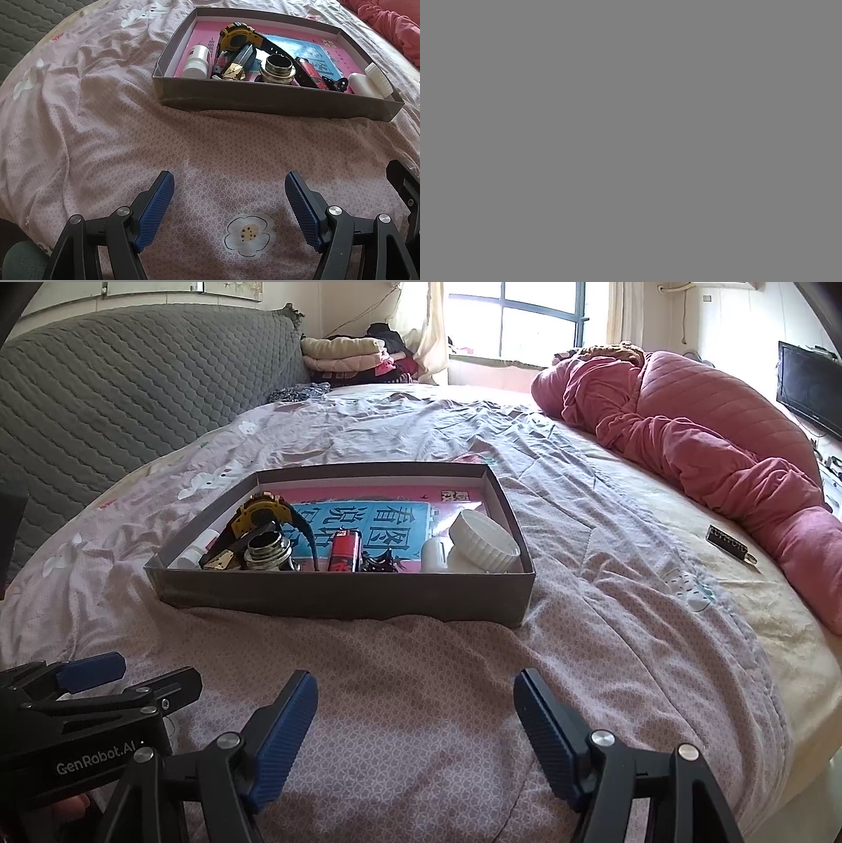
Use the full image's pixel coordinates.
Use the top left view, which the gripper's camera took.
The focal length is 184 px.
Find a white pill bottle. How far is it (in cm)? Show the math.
Pixel: (197, 61)
Edges: (185, 60), (208, 63)
Apparent size = √((208 - 185)² + (63 - 60)²) = 23 px
Physical size ≈ 2.4 cm
Distance = focal length × physical size / apparent size = 184 × 2.4 / 23 = 19.2 cm
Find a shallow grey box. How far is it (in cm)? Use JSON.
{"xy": [264, 103], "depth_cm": 16.8}
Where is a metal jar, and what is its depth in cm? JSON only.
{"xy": [278, 68], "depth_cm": 16.4}
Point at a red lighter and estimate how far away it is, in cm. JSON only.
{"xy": [309, 70], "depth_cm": 20.6}
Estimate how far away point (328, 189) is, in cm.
13.6
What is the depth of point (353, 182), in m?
0.14
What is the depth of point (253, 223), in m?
0.12
